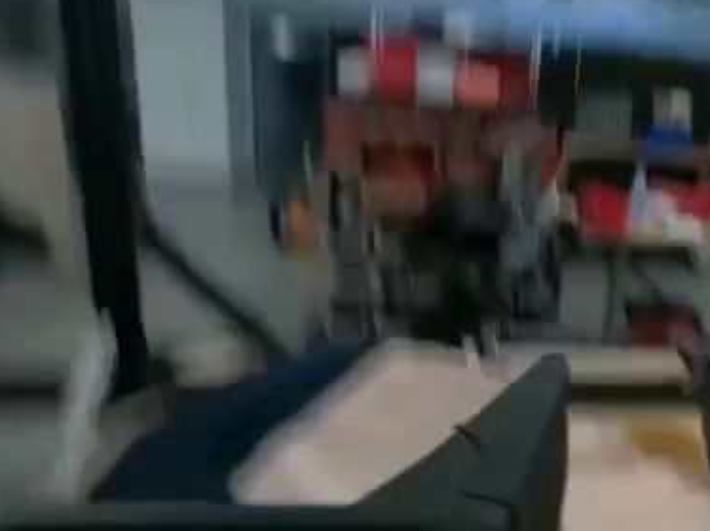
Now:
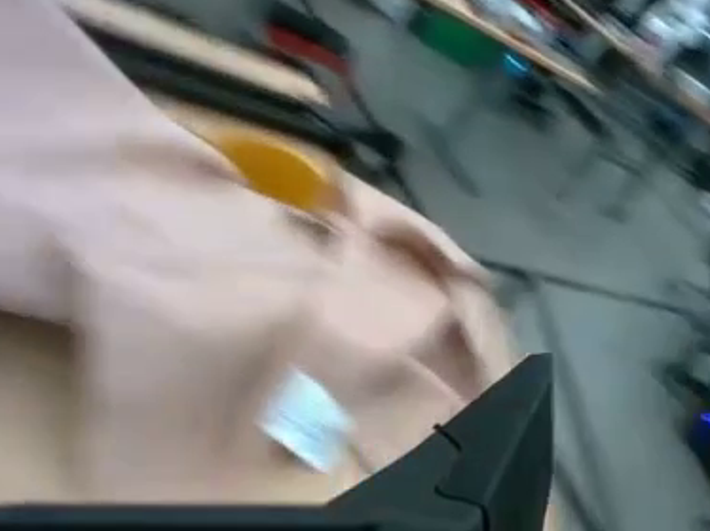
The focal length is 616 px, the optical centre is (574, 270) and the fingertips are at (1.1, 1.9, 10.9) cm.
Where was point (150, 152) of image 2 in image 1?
[586, 457]
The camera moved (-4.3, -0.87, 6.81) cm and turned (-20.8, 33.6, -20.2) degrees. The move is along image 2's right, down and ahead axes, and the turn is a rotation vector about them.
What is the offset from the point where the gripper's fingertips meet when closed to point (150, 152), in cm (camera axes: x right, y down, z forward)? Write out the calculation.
Same point in image 1: (586, 457)
Lens distortion: small
With the camera's turn undone = (586, 457) rotated by (20.8, -33.6, 20.2) degrees = (155, 158)
Parallax in y = 158 − 152 = 6 px, too small to triangulate
Estimated depth ≈ 24.6 cm
Right of the camera ≈ -17.1 cm
Down from the camera ≈ -4.8 cm
From the fingertips = (right, down, depth) − fingertips = (-17.1, -4.8, 24.6) − (1.1, 1.9, 10.9) = (-18.2, -6.7, 13.7) cm
Between the fingers? no
